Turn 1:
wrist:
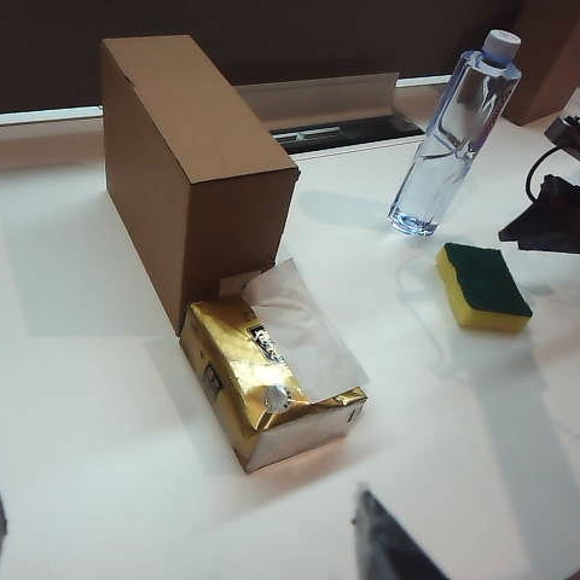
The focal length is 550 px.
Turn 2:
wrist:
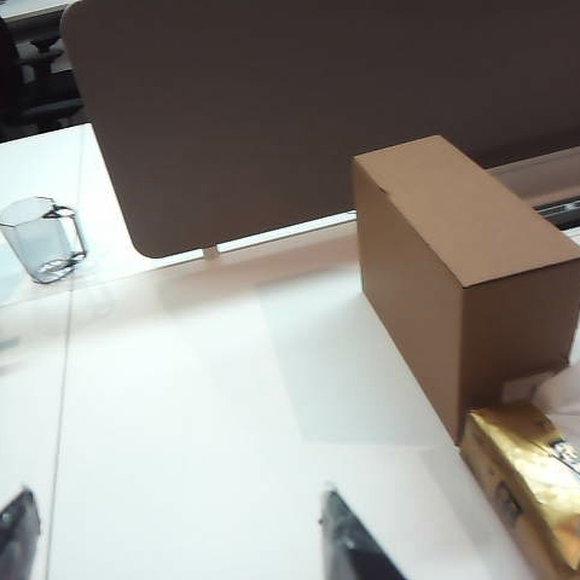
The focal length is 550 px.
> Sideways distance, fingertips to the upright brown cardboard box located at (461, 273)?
Right: 16.5 centimeters
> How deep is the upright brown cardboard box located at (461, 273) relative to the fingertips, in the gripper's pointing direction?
27.5 centimeters
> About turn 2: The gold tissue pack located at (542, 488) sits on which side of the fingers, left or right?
Right
